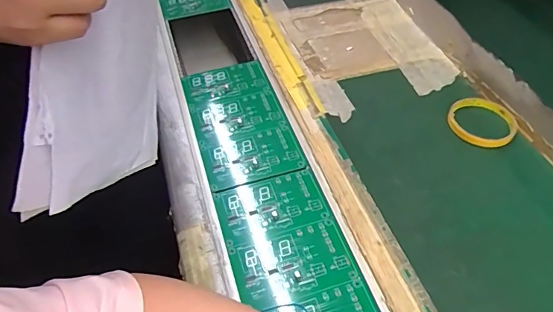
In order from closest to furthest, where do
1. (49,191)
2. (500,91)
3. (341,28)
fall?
(49,191) < (500,91) < (341,28)

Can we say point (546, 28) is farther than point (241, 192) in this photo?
Yes

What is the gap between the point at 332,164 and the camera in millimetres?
544

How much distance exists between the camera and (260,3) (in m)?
0.839

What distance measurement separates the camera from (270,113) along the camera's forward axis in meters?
0.626

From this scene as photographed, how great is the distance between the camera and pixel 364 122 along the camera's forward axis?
59.7 cm

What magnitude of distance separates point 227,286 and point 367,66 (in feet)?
1.364

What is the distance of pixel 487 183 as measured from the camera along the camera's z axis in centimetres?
52.2

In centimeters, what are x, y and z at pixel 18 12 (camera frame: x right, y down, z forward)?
(-15.8, -8.8, 26.5)

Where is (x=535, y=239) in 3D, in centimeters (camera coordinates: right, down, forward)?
(27.9, 8.9, 46.6)

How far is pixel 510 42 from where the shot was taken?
2.401 meters

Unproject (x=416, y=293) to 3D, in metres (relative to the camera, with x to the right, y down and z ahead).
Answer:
(0.138, 0.135, 0.425)

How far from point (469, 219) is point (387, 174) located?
0.105 meters

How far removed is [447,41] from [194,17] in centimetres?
47.5

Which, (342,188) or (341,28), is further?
(341,28)

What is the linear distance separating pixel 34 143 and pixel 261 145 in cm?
30.8

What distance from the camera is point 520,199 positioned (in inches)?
19.76

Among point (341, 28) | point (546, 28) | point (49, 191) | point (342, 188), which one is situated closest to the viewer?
point (49, 191)

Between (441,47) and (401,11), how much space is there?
136 mm

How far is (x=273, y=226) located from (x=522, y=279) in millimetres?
263

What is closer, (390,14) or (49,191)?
(49,191)

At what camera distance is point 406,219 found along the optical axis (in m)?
0.493

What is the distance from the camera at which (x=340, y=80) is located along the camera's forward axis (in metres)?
0.663
